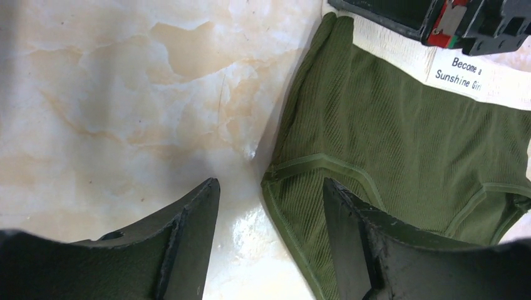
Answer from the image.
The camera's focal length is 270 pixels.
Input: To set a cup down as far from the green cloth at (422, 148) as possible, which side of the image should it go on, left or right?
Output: left
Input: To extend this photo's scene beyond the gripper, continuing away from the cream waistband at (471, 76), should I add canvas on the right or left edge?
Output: left
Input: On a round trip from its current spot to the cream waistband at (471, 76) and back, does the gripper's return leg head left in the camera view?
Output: yes
